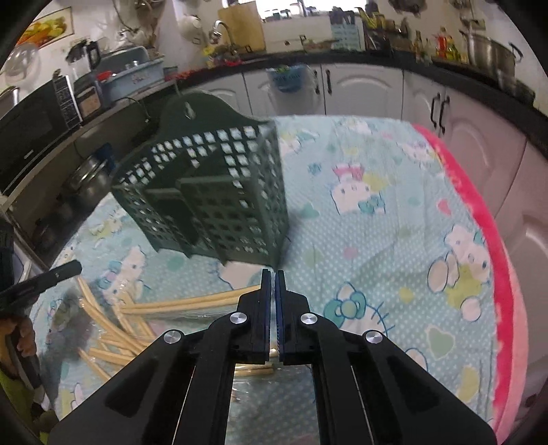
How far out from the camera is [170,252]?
0.241m

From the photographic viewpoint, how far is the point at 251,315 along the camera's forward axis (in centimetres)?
8.4

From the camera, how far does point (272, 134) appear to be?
0.513 ft

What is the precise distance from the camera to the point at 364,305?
0.157 m

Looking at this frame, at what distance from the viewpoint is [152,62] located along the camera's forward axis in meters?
0.775

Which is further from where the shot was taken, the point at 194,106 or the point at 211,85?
the point at 211,85

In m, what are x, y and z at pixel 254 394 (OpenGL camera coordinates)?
(-0.013, -0.129, -0.121)

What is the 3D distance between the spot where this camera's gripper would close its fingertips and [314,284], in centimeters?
6.7

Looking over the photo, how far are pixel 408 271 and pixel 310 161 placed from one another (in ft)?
0.762

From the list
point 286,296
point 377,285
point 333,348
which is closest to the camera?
point 333,348

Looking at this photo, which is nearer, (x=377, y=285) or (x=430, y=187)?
(x=377, y=285)

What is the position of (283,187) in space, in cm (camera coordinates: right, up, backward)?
(1.1, 3.7, -20.4)

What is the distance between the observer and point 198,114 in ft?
0.577

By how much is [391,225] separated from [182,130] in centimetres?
25.1

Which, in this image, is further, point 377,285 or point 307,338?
point 377,285

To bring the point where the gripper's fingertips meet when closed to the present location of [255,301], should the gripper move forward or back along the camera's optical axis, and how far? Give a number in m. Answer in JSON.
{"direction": "back", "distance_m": 0.036}

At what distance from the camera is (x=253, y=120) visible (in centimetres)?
17.0

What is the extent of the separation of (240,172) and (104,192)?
87.5 centimetres

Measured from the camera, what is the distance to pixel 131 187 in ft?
0.550

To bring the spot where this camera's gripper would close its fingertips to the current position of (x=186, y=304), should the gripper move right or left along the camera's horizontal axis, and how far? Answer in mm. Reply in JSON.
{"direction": "left", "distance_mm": 74}

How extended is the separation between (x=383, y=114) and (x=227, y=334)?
114.0cm

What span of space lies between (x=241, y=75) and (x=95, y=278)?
1.108 metres

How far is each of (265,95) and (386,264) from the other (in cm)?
107.9

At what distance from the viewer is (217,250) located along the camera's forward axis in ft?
0.673

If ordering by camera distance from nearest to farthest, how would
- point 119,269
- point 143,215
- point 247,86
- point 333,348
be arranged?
point 333,348 < point 143,215 < point 119,269 < point 247,86

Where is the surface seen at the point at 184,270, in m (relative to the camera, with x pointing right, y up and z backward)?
(-0.099, -0.052, -0.218)

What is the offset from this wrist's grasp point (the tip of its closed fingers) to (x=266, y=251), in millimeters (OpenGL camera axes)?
(-6, 12, -62)
